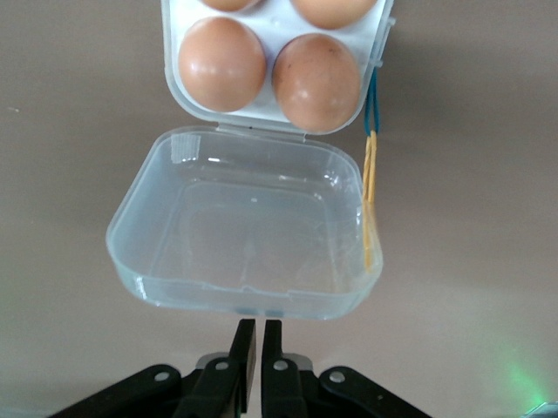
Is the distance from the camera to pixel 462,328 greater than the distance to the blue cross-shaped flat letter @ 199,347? I don't see the blue cross-shaped flat letter anywhere in the frame.
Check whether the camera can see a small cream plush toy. no
